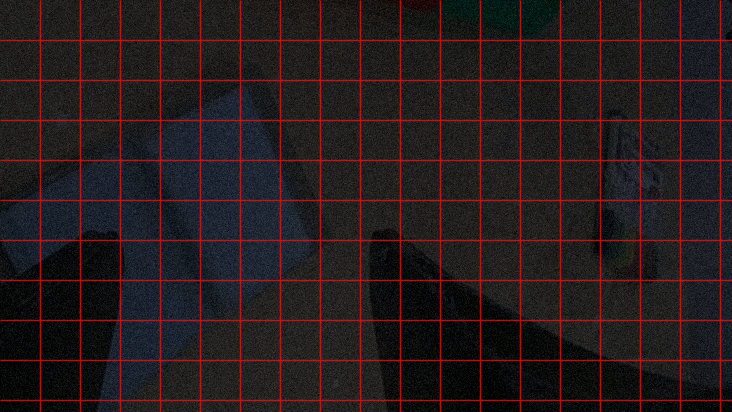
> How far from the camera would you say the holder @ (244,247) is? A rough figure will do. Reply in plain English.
Roughly 31 centimetres from the viewpoint.
